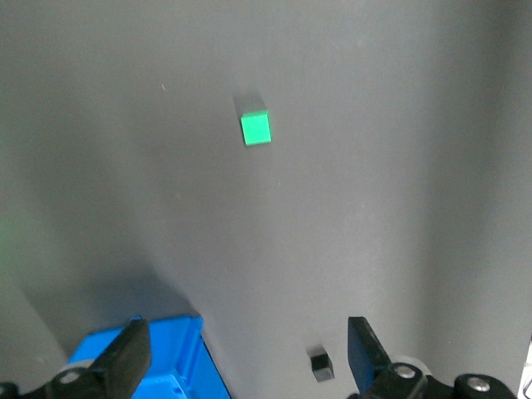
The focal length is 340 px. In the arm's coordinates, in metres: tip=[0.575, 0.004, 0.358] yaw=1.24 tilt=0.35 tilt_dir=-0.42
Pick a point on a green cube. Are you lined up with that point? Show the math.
Green cube: at (255, 125)
Going straight down, the gripper lands at: (271, 149)
Offset right in the image: about -0.018 m
Offset up in the image: about 0.041 m
Image right, in the arm's axes = (cos(yaw), sin(yaw)) = (cos(1.24), sin(1.24)) = (0.325, 0.946)
Image up, in the arm's axes = (-sin(yaw), cos(yaw)) = (-0.946, 0.325)
Move = offset right * image right + offset up * image up = -0.018 * (0.325, 0.946) + 0.041 * (-0.946, 0.325) = (-0.045, -0.004) m
Goal = tip + move = (0.575, 0.004) + (-0.045, -0.004) = (0.530, 0.000) m
Length of the move = sqrt((-0.045)^2 + (-0.004)^2) = 0.045 m
Lined up (within 0.02 m)? 0.045 >= 0.02, so no
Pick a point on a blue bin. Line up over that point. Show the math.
Blue bin: at (182, 385)
Going straight down, the gripper lands at: (271, 149)
Offset right in the image: about -0.135 m
Offset up in the image: about -0.319 m
Image right, in the arm's axes = (cos(yaw), sin(yaw)) = (cos(1.24), sin(1.24)) = (0.325, 0.946)
Image up, in the arm's axes = (-sin(yaw), cos(yaw)) = (-0.946, 0.325)
Move = offset right * image right + offset up * image up = -0.135 * (0.325, 0.946) + (-0.319) * (-0.946, 0.325) = (0.258, -0.231) m
Goal = tip + move = (0.575, 0.004) + (0.258, -0.231) = (0.833, -0.227) m
Length of the move = sqrt(0.258^2 + (-0.231)^2) = 0.346 m
Lined up before the move (within 0.02 m)? 0.346 >= 0.02, so no
